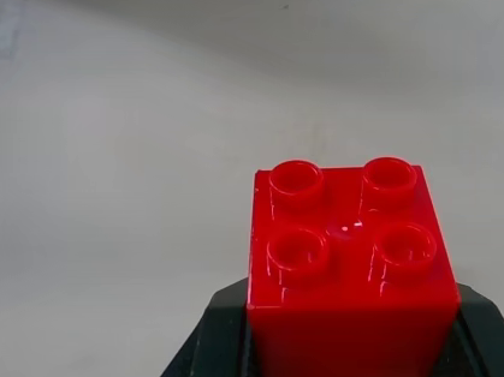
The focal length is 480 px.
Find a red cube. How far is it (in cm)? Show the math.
Pixel: (353, 292)
Opposite edges: (249, 287), (454, 280)
Apparent size = √((454 − 249)² + (287 − 280)²) = 205 px
True size ≈ 3.1 cm
Depth = focal length × true size ÷ apparent size = 480 × 3.1 ÷ 205 = 7.3 cm
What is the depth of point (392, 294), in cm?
7.0
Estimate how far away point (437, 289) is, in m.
0.070
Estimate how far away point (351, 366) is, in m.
0.080
